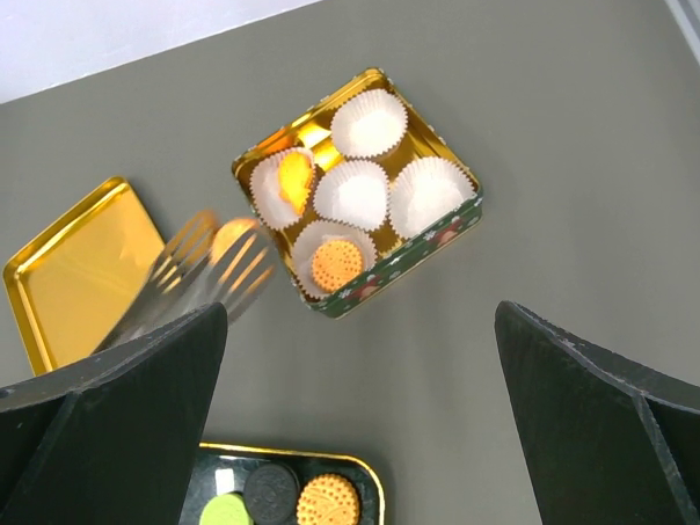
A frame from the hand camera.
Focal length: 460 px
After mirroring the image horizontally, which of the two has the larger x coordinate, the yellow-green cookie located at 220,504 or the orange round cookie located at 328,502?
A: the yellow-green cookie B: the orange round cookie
A
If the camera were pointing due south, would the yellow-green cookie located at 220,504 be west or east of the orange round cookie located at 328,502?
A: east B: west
A
